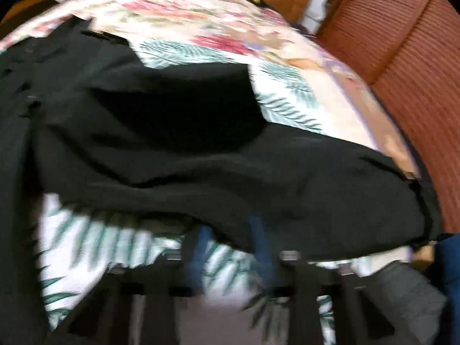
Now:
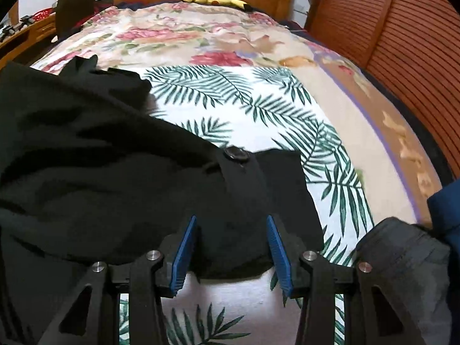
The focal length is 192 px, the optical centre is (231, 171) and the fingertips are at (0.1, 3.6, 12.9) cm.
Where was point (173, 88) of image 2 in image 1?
[165, 63]
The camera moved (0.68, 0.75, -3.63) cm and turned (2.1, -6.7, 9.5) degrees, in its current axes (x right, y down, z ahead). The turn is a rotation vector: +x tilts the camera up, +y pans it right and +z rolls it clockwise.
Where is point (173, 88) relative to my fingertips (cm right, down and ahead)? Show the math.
Match in image 1: (165, 63)
Lens distortion: too large to triangulate
Estimated depth: about 26.0 cm
Right of the camera: about -8.7 cm
Down from the camera: about -12.5 cm
Offset = (right, down, depth) - fingertips = (-8.7, -12.5, 26.0) - (0.1, 3.6, 12.9) = (-8.8, -16.1, 13.1) cm
Between the fingers? no
